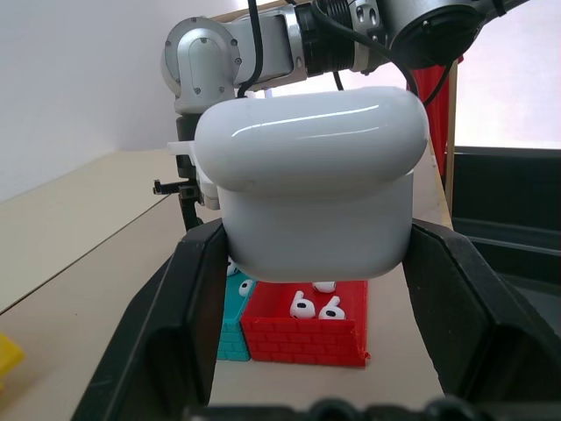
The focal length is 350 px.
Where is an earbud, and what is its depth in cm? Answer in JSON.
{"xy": [302, 309], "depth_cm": 23.2}
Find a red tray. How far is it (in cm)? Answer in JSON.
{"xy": [279, 338], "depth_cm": 20.6}
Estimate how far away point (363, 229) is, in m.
0.087
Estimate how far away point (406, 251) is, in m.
0.090
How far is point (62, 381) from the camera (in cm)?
22.3
